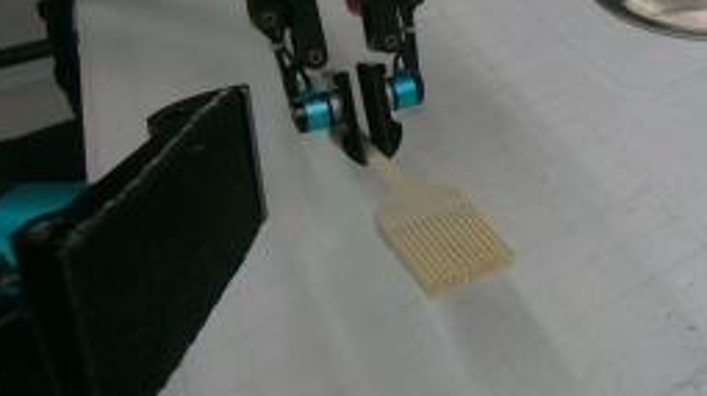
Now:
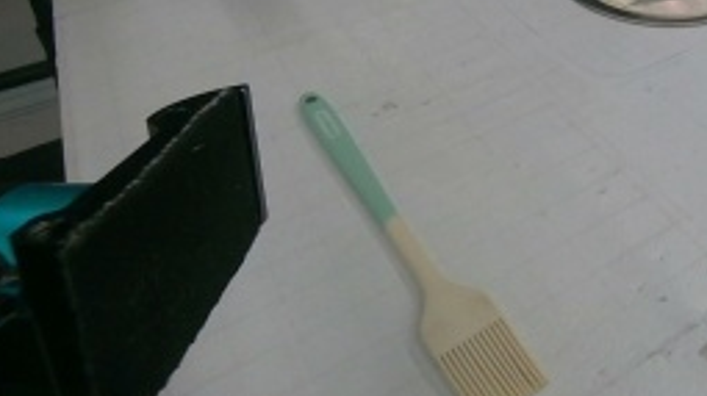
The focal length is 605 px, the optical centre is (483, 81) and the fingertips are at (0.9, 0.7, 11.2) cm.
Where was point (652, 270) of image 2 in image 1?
[682, 296]
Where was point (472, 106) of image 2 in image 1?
[499, 114]
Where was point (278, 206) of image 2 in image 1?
[297, 209]
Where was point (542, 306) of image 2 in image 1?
[568, 328]
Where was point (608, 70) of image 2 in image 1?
[637, 82]
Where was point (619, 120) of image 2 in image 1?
[648, 136]
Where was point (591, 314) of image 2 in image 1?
[619, 339]
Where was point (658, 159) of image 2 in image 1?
[688, 179]
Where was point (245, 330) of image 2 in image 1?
[267, 340]
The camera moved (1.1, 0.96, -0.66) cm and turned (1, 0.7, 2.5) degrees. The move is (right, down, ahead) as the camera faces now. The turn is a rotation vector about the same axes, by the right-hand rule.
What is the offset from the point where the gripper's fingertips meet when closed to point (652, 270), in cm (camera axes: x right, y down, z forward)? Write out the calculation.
In image 1: (682, 296)
Lens distortion: small
With the camera's turn undone = (682, 296) rotated by (-1, -0.7, -2.5) degrees = (684, 298)
Disparity in x = 684 − 652 = 32 px
Pixels from centre = 684 − 483 = 201 px
Depth = (focal length × move right − pixels from centre × move ahead) / disparity = (605 × 1.1 − 201 × (-0.66)) / 32 = (665.5 − (-132.66)) / 32 = 798.16 / 32 = 24.9 cm
Right of the camera = (x − centre x) × depth / focal length = (652 − 483) × 24.9 / 605 = 7.0 cm
Down from the camera = (y − centre y) × depth / focal length = (270 − 81) × 24.9 / 605 = 7.8 cm
From the fingertips = (right, down, depth) − fingertips = (7.0, 7.8, 24.9) − (0.9, 0.7, 11.2) = (6.1, 7.1, 13.7) cm
Between the fingers? no
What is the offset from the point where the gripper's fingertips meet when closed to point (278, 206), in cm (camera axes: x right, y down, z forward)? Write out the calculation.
In image 1: (297, 209)
Lens distortion: small
With the camera's turn undone = (297, 209) rotated by (-1, -0.7, -2.5) degrees = (294, 229)
Disparity in y = 229 − 206 = 23 px
Pixels from centre = 229 − 81 = 148 px
Depth = (focal length × move down − pixels from centre × move ahead) / disparity = (605 × 0.96 − 148 × (-0.66)) / 23 = (580.8 − (-97.68)) / 23 = 678.48 / 23 = 29.5 cm
Right of the camera = (x − centre x) × depth / focal length = (278 − 483) × 29.5 / 605 = -10.0 cm
Down from the camera = (y − centre y) × depth / focal length = (206 − 81) × 29.5 / 605 = 6.1 cm
From the fingertips = (right, down, depth) − fingertips = (-10.0, 6.1, 29.5) − (0.9, 0.7, 11.2) = (-10.9, 5.4, 18.3) cm
Between the fingers? no
